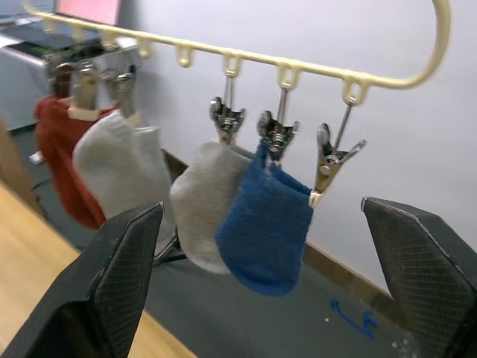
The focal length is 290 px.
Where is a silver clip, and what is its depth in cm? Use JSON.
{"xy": [277, 136], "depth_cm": 25.6}
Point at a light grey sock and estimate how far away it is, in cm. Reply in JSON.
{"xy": [203, 193], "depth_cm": 31.3}
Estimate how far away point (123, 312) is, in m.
0.07
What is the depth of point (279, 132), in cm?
25.4
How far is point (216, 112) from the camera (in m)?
0.24
